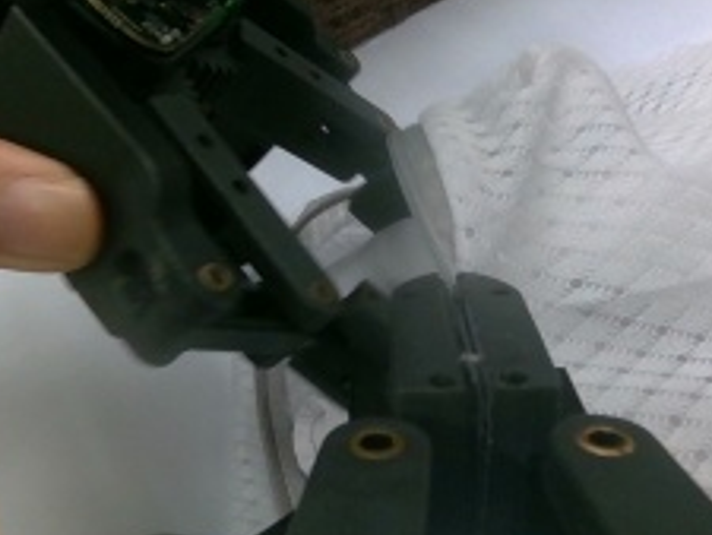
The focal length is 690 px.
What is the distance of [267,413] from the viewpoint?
0.752 feet

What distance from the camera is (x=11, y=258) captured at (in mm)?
111

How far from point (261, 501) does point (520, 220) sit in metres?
0.117

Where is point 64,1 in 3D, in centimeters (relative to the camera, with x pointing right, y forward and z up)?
(-4.6, 11.3, 4.2)

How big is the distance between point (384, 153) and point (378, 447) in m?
0.120

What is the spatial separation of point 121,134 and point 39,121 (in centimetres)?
1.5

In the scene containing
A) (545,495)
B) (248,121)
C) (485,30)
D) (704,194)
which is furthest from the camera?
(485,30)

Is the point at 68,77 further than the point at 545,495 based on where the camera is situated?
Yes

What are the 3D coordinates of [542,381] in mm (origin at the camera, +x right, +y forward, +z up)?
(23, 81, -14)

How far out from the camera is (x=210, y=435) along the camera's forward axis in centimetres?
23.5

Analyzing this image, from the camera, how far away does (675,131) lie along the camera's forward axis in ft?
0.756

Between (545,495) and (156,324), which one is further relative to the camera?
(156,324)

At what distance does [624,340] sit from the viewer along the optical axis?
192mm

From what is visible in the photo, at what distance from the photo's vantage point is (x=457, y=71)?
316 millimetres

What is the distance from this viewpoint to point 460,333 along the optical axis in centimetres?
9.4

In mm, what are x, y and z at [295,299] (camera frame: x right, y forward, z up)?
(-10, 122, -6)

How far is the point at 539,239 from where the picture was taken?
0.196m

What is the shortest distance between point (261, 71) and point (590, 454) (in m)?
0.123

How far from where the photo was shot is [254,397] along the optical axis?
23.6 cm

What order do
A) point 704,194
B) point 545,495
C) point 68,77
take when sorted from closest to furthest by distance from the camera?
point 545,495, point 68,77, point 704,194

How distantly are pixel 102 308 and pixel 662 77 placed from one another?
0.225 metres

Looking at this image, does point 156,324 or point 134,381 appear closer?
point 156,324
